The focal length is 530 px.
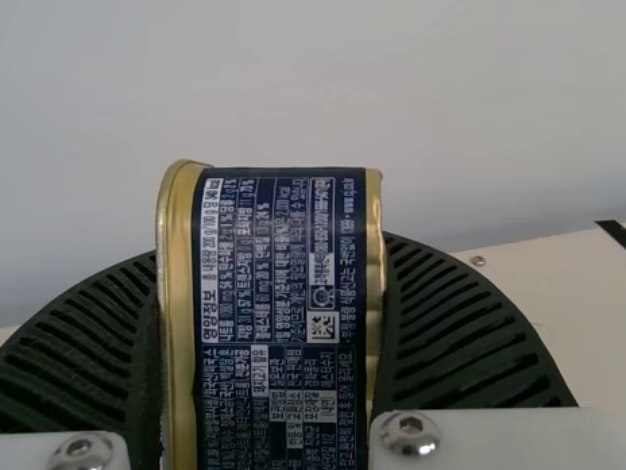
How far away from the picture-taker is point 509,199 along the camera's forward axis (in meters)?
0.557

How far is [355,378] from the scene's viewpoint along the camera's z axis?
106 mm

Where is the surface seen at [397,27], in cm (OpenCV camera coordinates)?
(6.7, -16.5, 41.4)

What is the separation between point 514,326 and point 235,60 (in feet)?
1.174

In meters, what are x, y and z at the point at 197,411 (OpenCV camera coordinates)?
(-0.023, 0.035, 0.107)

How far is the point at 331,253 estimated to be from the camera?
10.5cm

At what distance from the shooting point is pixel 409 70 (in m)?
0.440

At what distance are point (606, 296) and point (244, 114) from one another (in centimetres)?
34.6

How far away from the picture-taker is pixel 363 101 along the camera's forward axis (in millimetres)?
449

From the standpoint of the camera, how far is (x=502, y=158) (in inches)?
20.52

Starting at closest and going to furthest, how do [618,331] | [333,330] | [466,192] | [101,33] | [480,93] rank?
[333,330] → [101,33] → [618,331] → [480,93] → [466,192]

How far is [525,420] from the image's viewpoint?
0.066m

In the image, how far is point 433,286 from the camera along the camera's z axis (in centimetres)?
10.4

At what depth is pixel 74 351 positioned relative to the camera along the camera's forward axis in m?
0.090

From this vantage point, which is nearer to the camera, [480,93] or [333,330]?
[333,330]

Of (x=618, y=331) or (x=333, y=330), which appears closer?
(x=333, y=330)

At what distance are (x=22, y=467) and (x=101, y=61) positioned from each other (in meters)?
0.373

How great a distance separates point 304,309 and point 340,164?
0.386m

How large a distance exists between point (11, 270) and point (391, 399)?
0.489 metres

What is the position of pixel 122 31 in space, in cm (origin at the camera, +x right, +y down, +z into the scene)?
(-13.6, -14.4, 37.1)

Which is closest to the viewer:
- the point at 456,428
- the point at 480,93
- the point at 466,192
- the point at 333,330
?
the point at 456,428

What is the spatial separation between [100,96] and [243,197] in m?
0.340

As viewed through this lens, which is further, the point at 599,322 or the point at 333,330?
the point at 599,322
